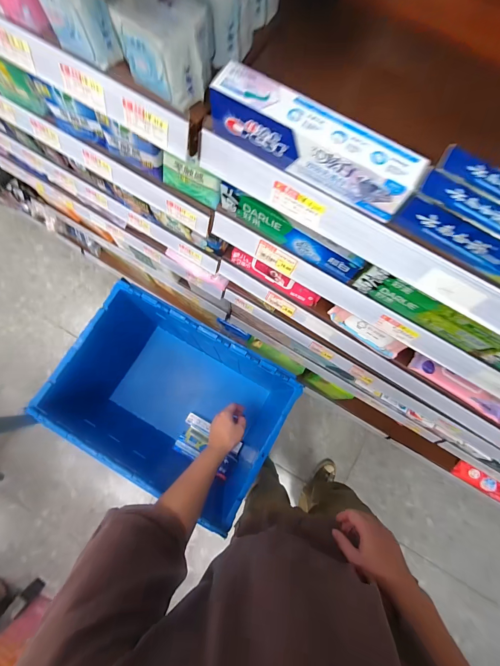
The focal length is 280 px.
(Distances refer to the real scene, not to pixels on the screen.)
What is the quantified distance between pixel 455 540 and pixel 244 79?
214.6 centimetres

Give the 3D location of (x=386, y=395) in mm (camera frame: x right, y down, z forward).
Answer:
(463, 214, 956)

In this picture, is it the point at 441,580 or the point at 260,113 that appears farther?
the point at 441,580

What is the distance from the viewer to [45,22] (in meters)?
0.318

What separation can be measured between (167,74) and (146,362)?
985mm

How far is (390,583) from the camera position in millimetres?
438

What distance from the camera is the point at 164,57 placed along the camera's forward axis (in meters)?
0.269

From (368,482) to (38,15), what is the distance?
189.5cm

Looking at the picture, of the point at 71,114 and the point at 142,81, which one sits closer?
the point at 142,81

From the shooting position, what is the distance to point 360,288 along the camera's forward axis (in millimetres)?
434

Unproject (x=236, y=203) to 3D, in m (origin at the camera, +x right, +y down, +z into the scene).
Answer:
(-0.020, -0.197, 0.427)

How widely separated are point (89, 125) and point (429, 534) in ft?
7.004

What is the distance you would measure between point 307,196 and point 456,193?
137mm

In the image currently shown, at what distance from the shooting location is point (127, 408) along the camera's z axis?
1.093m

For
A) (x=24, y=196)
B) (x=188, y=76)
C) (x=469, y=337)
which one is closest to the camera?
(x=188, y=76)

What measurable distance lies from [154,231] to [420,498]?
1.796 m

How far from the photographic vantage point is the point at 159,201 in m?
0.516

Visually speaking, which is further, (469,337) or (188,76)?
(469,337)

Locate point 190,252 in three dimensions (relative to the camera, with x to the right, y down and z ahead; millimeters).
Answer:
(-145, -196, 685)

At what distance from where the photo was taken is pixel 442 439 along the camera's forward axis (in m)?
1.032

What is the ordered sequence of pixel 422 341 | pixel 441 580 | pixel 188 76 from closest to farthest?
pixel 188 76, pixel 422 341, pixel 441 580

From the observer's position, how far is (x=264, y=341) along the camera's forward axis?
1177 mm

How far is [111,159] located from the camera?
499 millimetres
